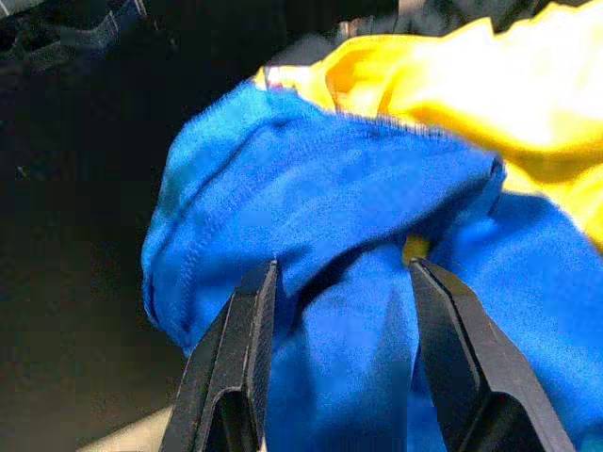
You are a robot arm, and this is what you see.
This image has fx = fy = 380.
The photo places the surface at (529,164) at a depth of 17 cm.
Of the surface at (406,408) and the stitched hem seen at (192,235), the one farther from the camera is the stitched hem seen at (192,235).
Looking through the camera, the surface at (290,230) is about 12 cm away.
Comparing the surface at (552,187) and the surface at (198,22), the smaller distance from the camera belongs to the surface at (552,187).
